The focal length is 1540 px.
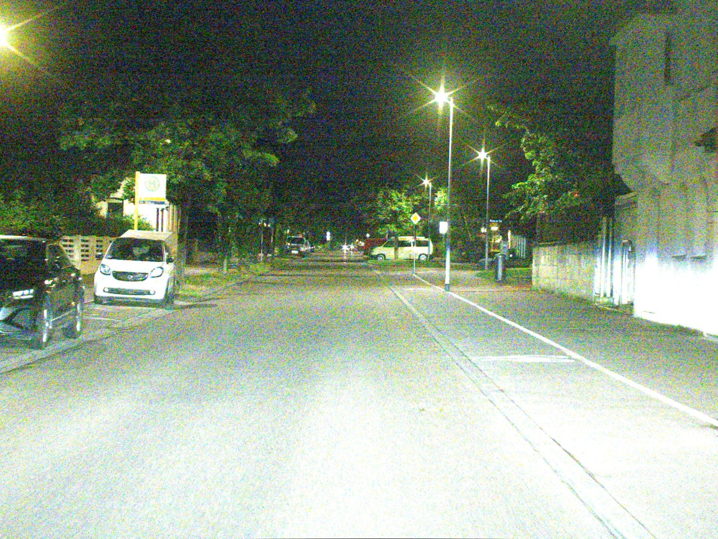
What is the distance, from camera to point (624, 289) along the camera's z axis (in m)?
35.8

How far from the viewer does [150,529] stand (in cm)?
806

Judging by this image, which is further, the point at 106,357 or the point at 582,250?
the point at 582,250

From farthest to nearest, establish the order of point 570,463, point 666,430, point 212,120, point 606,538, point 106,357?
point 212,120 → point 106,357 → point 666,430 → point 570,463 → point 606,538

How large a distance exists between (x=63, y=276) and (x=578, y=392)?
28.6ft

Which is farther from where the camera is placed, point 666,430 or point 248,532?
point 666,430

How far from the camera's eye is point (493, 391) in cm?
1576

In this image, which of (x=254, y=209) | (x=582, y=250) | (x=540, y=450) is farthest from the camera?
(x=254, y=209)

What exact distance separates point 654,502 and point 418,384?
25.5ft

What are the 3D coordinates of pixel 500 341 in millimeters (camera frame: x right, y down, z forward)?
(2123, 1067, 23037)

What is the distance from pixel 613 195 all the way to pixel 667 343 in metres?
14.6

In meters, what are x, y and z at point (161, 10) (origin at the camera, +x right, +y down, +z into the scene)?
(-5.67, -7.40, 44.22)

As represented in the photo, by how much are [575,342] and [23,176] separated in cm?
2942

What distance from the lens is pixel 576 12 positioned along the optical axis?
60.5 m

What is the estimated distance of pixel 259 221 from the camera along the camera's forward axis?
234 feet

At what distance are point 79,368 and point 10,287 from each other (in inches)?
114

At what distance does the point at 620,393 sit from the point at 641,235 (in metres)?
20.1

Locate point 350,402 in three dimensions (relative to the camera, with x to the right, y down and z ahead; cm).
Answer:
(-8, 124, 1446)

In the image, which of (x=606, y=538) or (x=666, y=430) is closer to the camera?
(x=606, y=538)

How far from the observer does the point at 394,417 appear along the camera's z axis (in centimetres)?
1325

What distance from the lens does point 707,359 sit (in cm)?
1974

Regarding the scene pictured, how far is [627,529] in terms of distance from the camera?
8.13 m

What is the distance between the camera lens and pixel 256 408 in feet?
45.4
